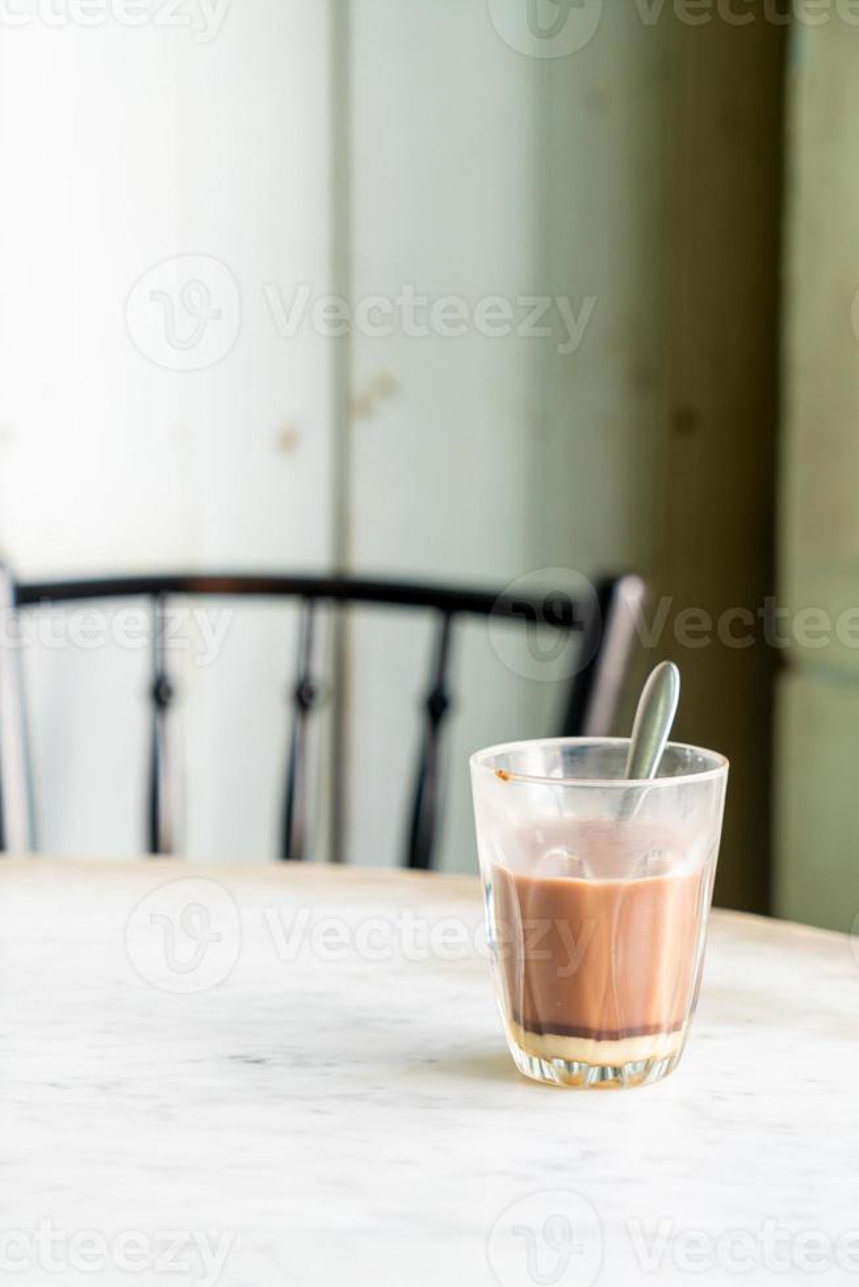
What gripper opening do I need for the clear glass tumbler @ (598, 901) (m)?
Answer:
0.064 m
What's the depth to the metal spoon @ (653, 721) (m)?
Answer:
0.664 m
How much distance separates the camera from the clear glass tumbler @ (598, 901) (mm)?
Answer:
648 mm
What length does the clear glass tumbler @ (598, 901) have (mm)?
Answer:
100 mm
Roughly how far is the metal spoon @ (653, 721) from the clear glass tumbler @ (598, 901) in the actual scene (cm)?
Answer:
5.6 cm
